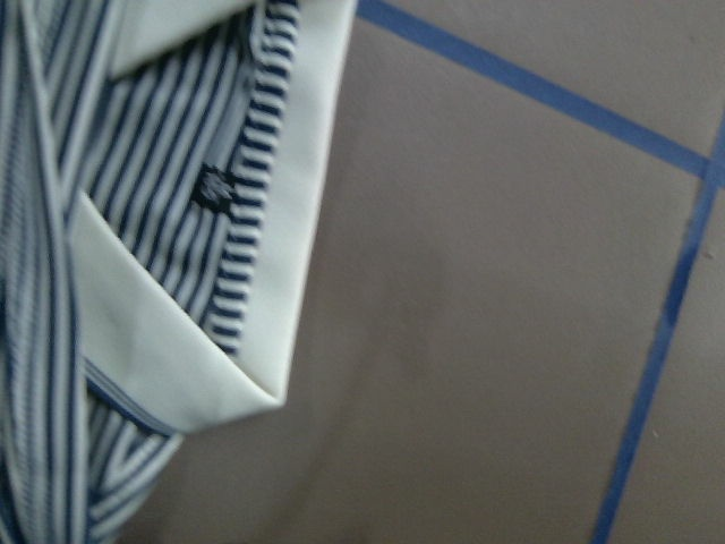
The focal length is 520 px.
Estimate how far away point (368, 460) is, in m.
0.229
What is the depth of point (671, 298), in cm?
26.0
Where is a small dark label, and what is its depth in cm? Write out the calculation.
Location: (212, 192)
Opposite edges: (208, 209), (221, 171)
Size in pixels = √((221 − 208)² + (209 − 171)²) = 40 px
Actual size ≈ 1.5 cm
Depth = focal length × actual size / size in pixels = 520 × 1.5 / 40 = 19.5 cm
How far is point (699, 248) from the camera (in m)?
0.262
